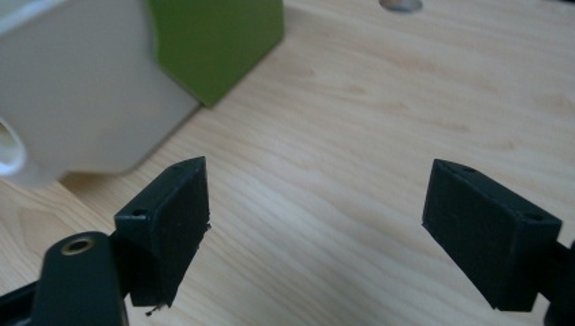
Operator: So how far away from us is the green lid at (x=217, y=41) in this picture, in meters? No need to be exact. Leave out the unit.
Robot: 0.22
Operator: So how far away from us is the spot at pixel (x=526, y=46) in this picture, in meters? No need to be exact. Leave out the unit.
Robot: 0.29
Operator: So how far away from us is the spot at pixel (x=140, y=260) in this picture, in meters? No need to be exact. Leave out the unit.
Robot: 0.07
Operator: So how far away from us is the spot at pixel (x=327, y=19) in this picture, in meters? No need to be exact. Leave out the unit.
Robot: 0.33
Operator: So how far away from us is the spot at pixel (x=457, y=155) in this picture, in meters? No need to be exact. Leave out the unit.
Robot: 0.21
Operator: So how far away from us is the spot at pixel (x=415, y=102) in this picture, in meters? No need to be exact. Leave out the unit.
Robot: 0.25
